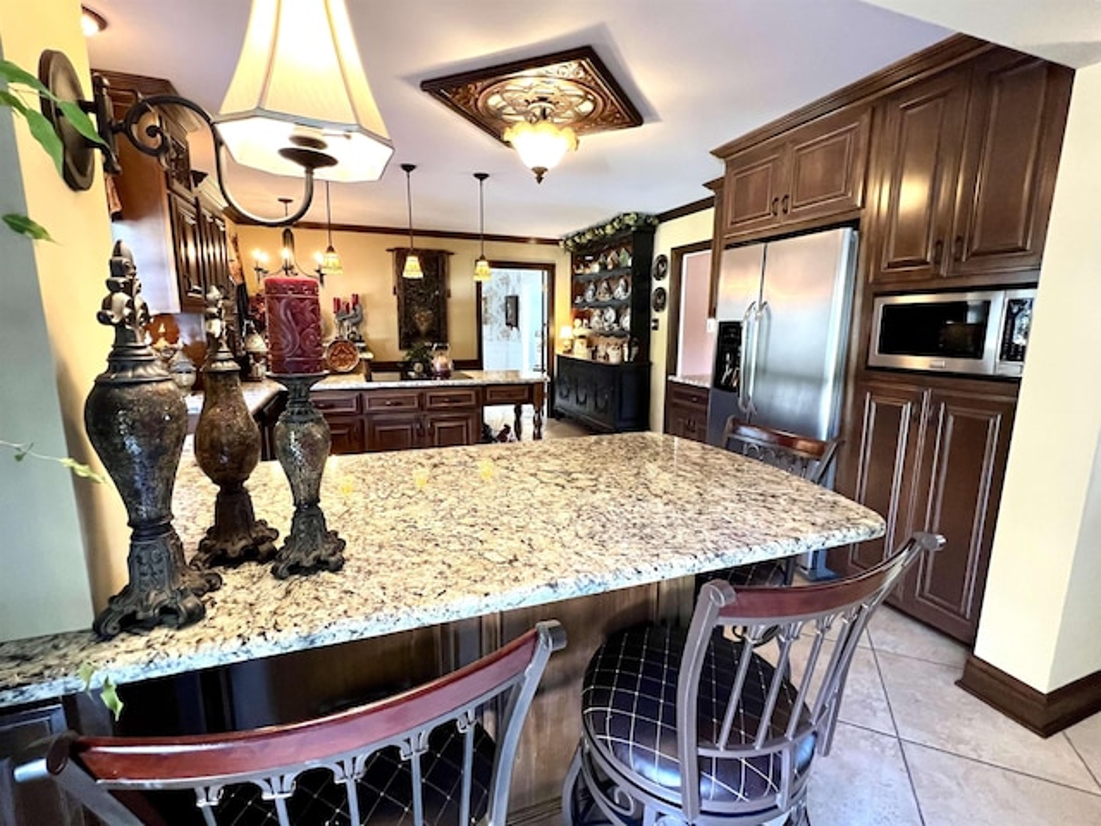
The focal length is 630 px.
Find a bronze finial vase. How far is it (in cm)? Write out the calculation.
Position in the image: (143, 463)
Edge pixels: (119, 243), (157, 625)
Apparent size = sqrt((157 - 119)^2 + (625 - 243)^2) = 384 px
Actual size: about 54.4 cm
Distance from the camera = focal length * actual size / apparent size = 630 * 54.4 / 384 = 89.2 cm
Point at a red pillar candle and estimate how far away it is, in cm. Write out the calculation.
Position in the image: (293, 326)
Edge pixels: (288, 277), (300, 372)
Apparent size = sqrt((300 - 288)^2 + (372 - 277)^2) = 96 px
Actual size: about 14.7 cm
Distance from the camera = focal length * actual size / apparent size = 630 * 14.7 / 96 = 96.5 cm
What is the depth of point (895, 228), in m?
2.124
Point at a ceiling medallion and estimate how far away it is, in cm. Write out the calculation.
Position in the image: (541, 88)
Edge pixels: (420, 86), (630, 100)
Apparent size = sqrt((630 - 420)^2 + (100 - 86)^2) = 210 px
Actual size: about 78.2 cm
Distance from the camera = focal length * actual size / apparent size = 630 * 78.2 / 210 = 234.6 cm
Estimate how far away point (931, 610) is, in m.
2.067
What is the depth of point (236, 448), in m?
1.064
